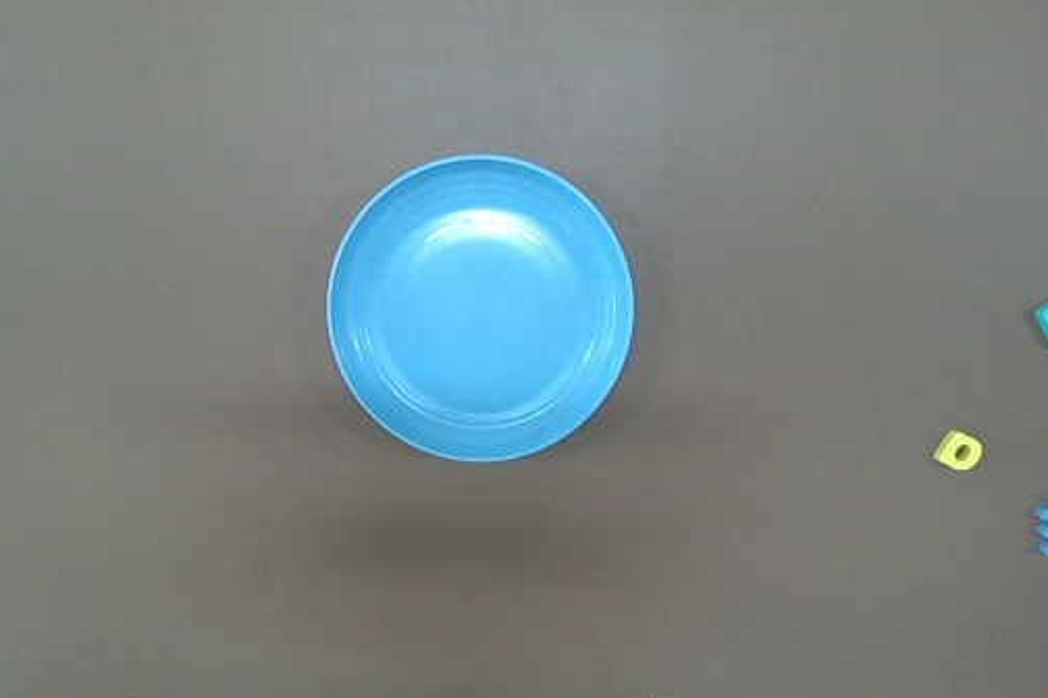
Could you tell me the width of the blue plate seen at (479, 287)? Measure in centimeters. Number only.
19.6

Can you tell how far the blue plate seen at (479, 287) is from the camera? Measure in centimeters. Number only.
53.4

